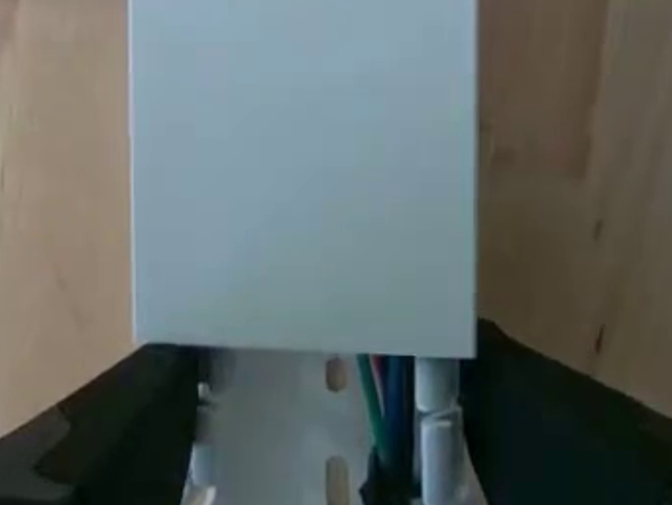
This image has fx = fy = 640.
Relative to the jaws and in their own frame, the flat white cover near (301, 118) is 0.5 centimeters left, 4.1 centimeters up and 0.7 centimeters back.
